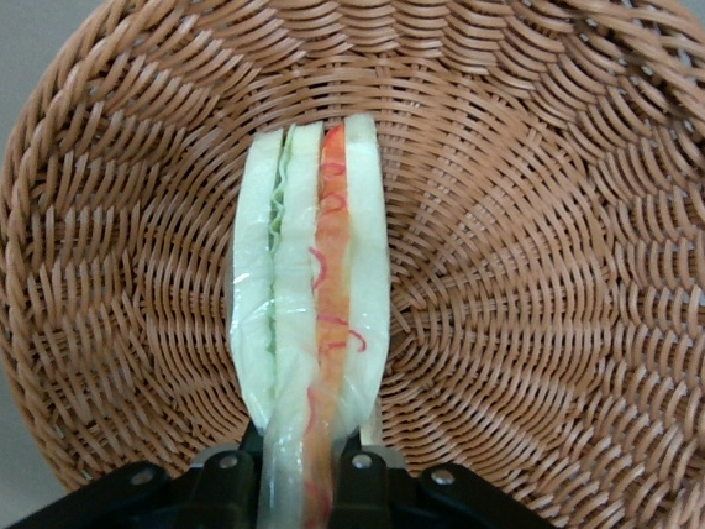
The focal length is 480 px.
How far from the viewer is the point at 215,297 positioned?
220mm

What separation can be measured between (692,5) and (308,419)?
0.697 feet

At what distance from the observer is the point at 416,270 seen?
0.212 metres

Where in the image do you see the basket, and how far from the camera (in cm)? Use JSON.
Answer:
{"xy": [540, 215], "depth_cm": 20.0}

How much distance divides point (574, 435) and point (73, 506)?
20.4cm

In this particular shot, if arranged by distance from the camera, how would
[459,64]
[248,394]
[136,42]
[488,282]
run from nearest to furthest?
[248,394], [136,42], [459,64], [488,282]

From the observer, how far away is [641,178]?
6.96 inches

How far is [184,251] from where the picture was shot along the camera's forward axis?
0.217 metres

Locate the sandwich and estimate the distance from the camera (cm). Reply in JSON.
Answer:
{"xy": [308, 326], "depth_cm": 13.9}

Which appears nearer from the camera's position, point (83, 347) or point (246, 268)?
point (246, 268)

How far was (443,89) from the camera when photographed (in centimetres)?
19.2

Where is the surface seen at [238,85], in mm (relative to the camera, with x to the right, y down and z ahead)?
(-46, -72, 194)

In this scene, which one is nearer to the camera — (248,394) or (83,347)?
(248,394)

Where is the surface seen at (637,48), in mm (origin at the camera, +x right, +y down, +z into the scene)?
(84, -64, 143)

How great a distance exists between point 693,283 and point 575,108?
77 millimetres

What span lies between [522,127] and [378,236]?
0.086m

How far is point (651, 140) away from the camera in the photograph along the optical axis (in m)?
0.166

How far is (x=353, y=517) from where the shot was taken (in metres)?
0.089

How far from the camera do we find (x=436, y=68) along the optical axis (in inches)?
7.55
